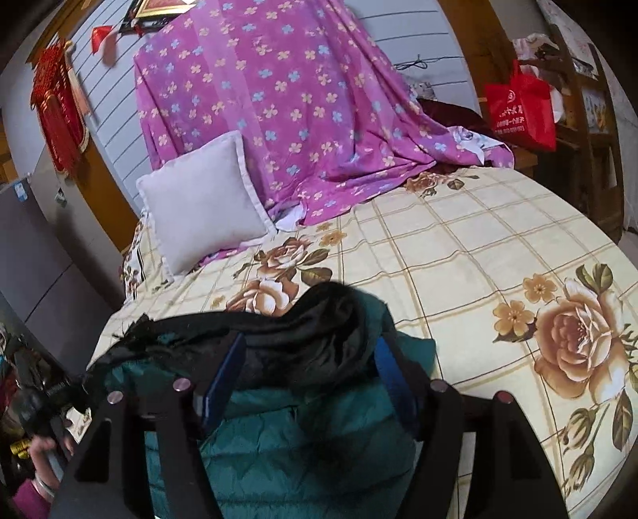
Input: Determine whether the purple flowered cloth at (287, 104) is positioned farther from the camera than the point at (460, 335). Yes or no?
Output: Yes
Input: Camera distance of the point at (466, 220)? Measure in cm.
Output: 36 centimetres
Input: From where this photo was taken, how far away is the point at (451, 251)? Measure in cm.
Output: 33 centimetres
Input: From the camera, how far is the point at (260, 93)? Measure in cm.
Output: 64 centimetres
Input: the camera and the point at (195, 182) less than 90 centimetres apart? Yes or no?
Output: Yes
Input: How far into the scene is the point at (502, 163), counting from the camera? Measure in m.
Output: 0.50 metres
